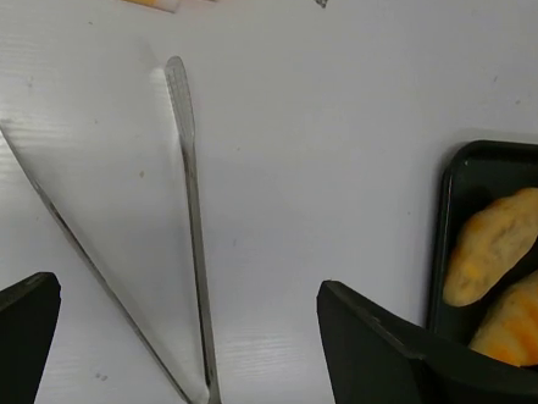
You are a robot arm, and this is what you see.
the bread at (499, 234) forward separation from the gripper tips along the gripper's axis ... 18.4 centimetres
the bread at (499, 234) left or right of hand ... Right
